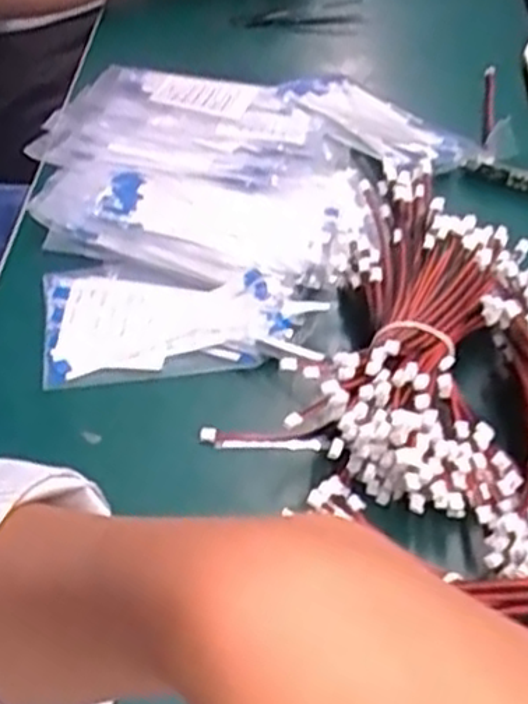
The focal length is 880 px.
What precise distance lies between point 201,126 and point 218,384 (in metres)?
0.202

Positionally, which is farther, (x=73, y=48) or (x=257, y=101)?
(x=73, y=48)

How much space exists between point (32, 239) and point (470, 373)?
24.9 centimetres

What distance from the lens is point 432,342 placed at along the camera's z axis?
41.3cm

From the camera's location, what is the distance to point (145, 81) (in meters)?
0.607

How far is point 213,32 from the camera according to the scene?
2.243ft

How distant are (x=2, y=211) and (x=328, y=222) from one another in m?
0.370

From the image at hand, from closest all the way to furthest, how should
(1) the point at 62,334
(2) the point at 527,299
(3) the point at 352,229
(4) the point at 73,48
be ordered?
(2) the point at 527,299, (1) the point at 62,334, (3) the point at 352,229, (4) the point at 73,48

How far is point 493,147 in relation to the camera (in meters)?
0.554

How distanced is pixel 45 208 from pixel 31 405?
0.122 m

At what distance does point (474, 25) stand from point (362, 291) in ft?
1.269

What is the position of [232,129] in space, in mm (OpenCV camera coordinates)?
(-21, -143, 563)

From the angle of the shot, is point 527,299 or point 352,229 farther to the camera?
point 352,229

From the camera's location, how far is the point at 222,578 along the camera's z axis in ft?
0.461

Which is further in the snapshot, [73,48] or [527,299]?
[73,48]

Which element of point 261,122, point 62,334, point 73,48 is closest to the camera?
point 62,334

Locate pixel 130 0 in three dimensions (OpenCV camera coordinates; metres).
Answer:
(-0.107, -0.282, 0.700)

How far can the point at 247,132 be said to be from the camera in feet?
1.843

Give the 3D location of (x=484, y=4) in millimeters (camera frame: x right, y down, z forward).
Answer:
(181, -287, 743)

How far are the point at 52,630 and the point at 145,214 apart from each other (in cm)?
31.4

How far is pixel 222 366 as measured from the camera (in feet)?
1.459

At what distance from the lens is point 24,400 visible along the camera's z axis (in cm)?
43.2

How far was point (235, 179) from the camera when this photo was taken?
0.522 m
